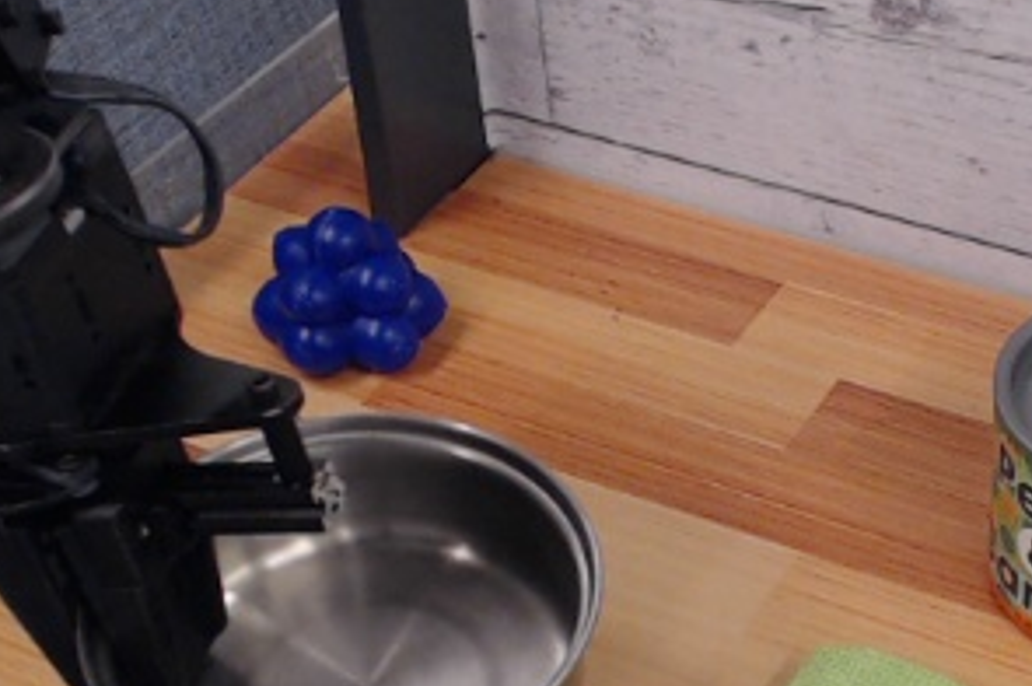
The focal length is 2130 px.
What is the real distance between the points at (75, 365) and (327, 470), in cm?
4.8
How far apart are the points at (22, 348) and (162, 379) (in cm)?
2.8
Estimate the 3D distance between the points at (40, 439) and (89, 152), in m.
0.05
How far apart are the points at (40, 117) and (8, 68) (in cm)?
3.4
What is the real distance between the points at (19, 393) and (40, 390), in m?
0.005
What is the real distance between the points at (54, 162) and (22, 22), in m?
0.02
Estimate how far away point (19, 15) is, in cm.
36.3
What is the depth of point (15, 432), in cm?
38.7
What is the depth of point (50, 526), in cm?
40.9
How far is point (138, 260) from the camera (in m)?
0.40
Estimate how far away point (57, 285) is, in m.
0.38
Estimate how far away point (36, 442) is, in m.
0.39
